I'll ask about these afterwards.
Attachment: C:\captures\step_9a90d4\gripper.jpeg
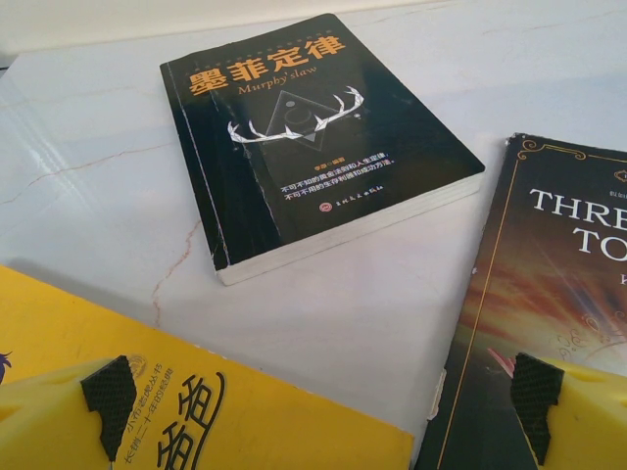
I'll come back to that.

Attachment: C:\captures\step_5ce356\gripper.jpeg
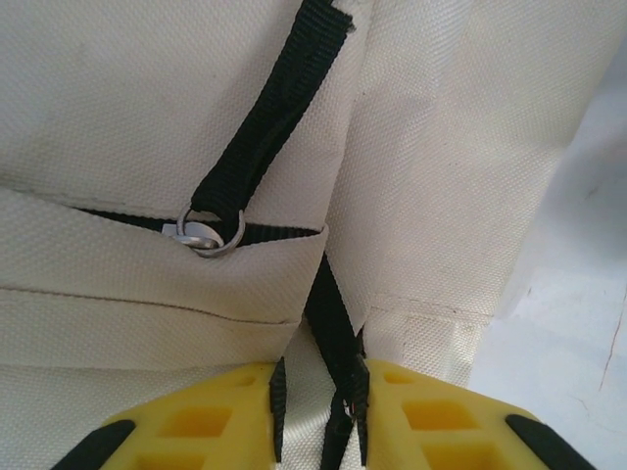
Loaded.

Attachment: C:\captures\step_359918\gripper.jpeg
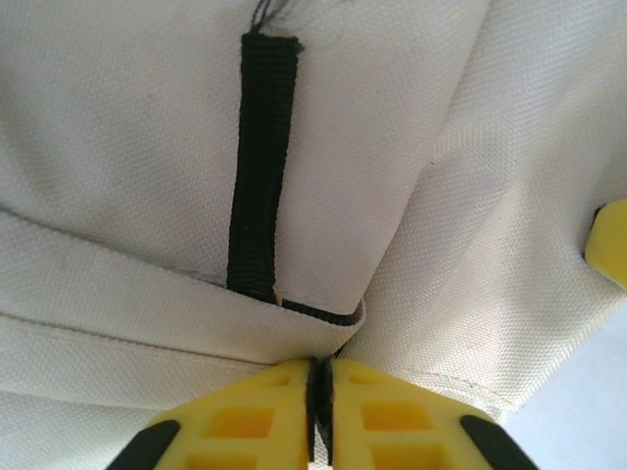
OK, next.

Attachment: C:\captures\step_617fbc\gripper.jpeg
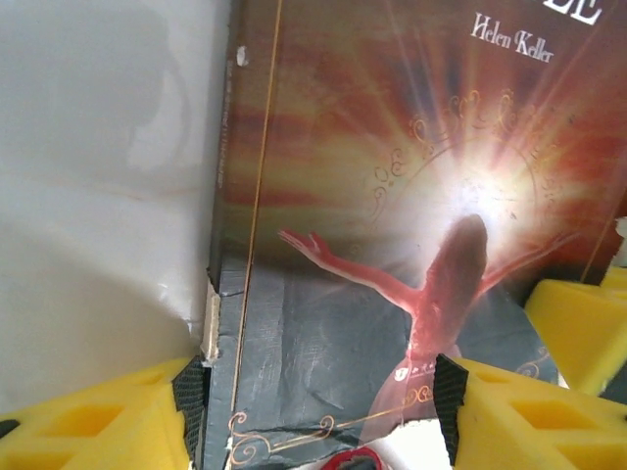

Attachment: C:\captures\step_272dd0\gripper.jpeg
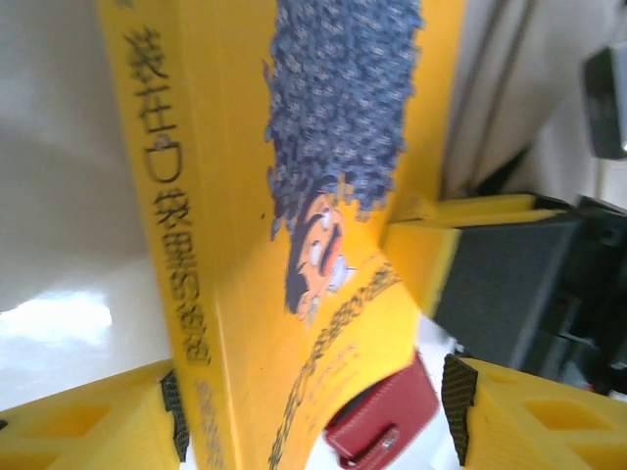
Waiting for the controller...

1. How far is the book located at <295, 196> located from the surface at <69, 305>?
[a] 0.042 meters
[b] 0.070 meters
b
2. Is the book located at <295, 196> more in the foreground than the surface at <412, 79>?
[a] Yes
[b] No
a
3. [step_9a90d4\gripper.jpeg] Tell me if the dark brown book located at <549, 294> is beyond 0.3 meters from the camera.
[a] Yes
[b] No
b
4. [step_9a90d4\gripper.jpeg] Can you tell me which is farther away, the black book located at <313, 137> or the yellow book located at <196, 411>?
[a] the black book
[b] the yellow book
a
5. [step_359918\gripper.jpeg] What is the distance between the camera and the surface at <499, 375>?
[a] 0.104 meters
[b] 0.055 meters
a
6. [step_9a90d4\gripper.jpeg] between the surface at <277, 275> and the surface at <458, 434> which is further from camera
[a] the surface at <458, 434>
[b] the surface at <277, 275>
b
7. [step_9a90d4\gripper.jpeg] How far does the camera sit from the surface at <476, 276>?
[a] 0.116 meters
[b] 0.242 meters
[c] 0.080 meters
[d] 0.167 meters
d
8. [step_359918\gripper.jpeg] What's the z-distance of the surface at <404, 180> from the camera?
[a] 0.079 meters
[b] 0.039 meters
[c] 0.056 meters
a
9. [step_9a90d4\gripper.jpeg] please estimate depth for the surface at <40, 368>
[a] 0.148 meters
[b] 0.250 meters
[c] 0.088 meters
a
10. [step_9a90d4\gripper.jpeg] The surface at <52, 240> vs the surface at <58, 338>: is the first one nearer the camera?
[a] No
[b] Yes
a
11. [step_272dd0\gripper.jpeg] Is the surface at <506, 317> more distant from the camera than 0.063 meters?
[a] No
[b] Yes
b
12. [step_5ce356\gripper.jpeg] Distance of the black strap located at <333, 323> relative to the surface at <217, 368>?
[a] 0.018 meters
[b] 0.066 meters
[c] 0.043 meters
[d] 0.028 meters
d
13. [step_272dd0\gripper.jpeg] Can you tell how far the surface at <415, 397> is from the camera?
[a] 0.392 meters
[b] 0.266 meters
b
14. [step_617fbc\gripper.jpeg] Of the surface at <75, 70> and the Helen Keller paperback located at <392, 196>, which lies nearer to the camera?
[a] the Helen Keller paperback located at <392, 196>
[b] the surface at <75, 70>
b
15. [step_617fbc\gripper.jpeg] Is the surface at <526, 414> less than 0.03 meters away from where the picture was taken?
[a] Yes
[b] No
b
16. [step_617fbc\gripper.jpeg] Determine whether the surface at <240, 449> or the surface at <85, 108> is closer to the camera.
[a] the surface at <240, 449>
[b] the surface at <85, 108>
b
